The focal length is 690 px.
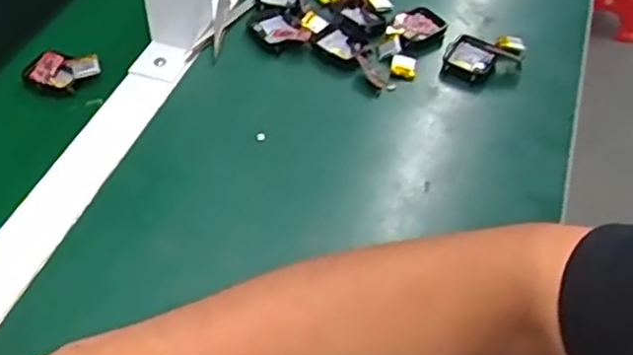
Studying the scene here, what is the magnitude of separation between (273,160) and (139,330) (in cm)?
18.7

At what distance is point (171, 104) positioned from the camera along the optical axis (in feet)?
1.71

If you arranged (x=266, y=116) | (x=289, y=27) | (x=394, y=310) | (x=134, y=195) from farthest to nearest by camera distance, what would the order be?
1. (x=289, y=27)
2. (x=266, y=116)
3. (x=134, y=195)
4. (x=394, y=310)

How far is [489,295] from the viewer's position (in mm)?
334

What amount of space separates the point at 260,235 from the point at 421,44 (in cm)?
22.7

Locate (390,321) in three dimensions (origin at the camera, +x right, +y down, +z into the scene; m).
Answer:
(0.035, 0.069, 0.328)

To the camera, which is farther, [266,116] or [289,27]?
[289,27]

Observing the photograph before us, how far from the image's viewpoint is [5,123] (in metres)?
0.83

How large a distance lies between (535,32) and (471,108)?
11.2 centimetres

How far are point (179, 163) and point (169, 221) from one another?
5.3cm

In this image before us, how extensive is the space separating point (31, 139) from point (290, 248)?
53.5 cm

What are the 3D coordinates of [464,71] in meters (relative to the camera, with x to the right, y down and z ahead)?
(0.117, -0.083, 0.544)

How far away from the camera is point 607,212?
1.49 m

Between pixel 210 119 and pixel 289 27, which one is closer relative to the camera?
pixel 210 119

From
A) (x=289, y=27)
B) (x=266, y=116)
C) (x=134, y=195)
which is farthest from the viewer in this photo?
(x=289, y=27)

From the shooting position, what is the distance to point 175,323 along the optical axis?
1.086 ft

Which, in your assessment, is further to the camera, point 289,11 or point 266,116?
point 289,11

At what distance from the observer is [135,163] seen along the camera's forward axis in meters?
0.48

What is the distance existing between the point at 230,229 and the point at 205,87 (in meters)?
0.13

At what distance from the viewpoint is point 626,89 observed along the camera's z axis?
1.40 m

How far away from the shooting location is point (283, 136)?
499mm

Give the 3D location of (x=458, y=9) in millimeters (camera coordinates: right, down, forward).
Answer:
(124, -147, 605)

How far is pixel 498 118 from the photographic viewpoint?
0.53 meters
